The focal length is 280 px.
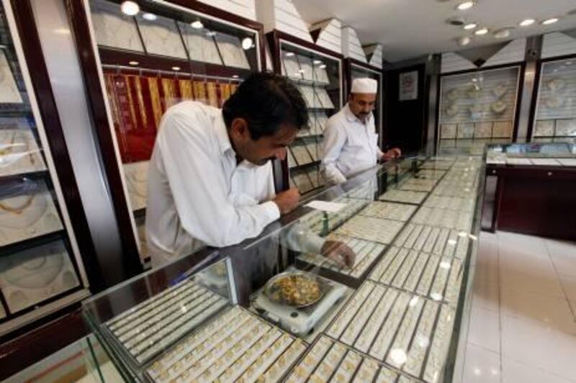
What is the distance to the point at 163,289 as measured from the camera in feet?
2.39

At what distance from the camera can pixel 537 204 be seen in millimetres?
3133

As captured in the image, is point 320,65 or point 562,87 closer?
point 320,65

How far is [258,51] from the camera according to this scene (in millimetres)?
2375

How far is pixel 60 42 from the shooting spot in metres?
1.31

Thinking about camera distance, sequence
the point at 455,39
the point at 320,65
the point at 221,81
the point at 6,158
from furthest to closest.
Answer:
1. the point at 455,39
2. the point at 320,65
3. the point at 221,81
4. the point at 6,158

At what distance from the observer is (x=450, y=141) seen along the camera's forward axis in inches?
225

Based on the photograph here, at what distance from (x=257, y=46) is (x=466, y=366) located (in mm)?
2726

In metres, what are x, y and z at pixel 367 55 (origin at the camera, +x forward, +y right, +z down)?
(4.29, 1.24, -2.12)

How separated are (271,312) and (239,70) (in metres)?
2.15

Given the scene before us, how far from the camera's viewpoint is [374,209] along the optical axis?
1484 mm

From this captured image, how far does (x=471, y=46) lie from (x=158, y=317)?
6337 mm

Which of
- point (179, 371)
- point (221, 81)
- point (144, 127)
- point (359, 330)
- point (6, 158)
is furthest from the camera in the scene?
point (221, 81)

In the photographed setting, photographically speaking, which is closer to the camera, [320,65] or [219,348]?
[219,348]

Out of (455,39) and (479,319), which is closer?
(479,319)

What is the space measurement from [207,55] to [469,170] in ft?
7.55

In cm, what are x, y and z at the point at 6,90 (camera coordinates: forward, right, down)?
(124, -126, -45)

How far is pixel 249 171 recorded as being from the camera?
1.16m

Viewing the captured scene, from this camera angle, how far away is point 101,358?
559 millimetres

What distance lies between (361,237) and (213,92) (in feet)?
5.59

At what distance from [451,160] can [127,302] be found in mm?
2855

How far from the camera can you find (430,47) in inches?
188

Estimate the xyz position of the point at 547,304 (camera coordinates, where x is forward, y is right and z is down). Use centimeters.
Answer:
(208, 195, 85)
